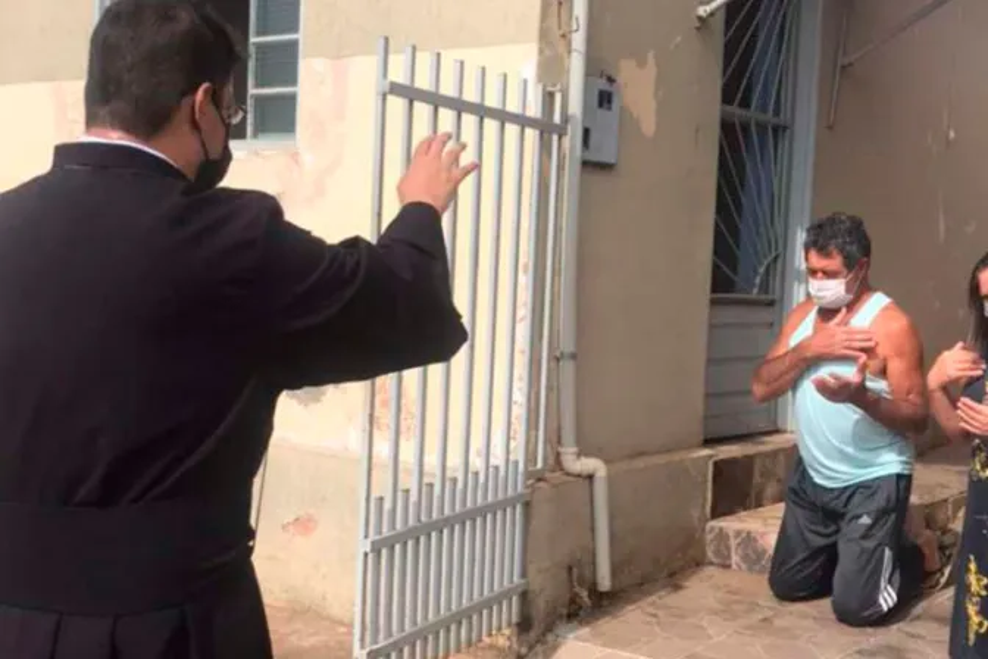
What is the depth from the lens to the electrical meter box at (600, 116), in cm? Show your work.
Edges: (603, 76), (599, 166)
Real size across the view ≈ 34.1 cm
Size in the image = √((603 - 599)² + (166 - 76)²) = 90 px
Focal length ≈ 1240 px
Distance = focal length × real size / size in the image = 1240 × 34.1 / 90 = 469.8 cm
